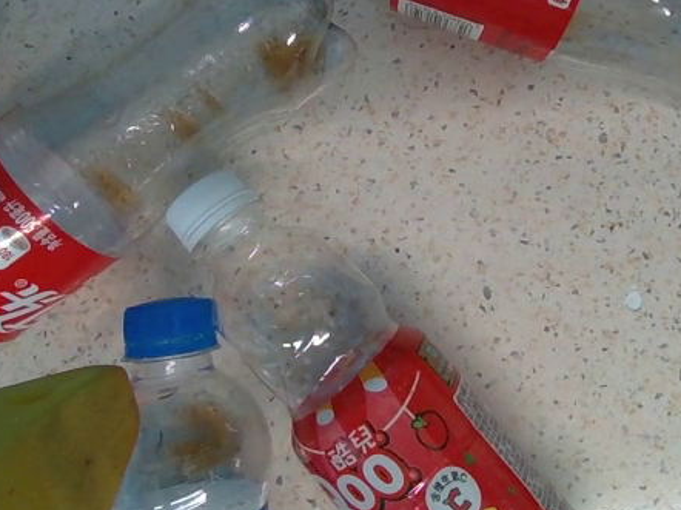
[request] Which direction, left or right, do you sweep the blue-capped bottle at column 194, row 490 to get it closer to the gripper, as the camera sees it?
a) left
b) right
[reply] b
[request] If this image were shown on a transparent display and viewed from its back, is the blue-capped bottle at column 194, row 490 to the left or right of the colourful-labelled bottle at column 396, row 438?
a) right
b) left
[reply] a
